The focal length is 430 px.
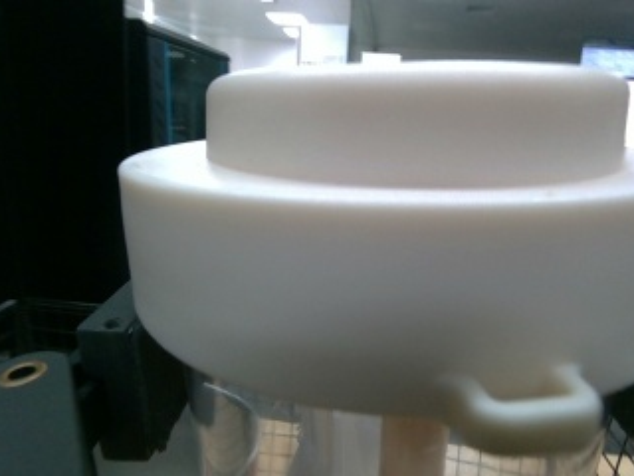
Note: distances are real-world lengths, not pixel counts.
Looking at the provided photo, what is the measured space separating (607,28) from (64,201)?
486.2 cm

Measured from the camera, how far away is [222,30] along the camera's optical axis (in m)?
3.674

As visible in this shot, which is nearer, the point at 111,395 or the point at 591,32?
the point at 111,395

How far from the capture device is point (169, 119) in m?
1.347

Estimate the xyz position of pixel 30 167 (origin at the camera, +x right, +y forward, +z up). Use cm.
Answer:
(-78.8, 123.6, 19.4)

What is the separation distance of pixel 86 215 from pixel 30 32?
0.486 m

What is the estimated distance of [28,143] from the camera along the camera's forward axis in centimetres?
122.3

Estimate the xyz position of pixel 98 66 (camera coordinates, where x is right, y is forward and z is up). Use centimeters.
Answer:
(-57.3, 116.6, 45.1)

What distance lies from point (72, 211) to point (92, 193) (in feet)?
0.266

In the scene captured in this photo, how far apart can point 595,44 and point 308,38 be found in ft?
9.341

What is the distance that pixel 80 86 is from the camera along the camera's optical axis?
1.180 meters

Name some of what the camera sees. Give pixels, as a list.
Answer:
- lid [413, 229]

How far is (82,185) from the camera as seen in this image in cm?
123.2

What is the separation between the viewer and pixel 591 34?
13.239 feet

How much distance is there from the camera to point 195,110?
1.532 metres

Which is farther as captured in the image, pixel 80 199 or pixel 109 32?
pixel 80 199

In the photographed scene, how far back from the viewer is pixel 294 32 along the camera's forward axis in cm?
377.3

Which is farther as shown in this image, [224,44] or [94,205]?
[224,44]
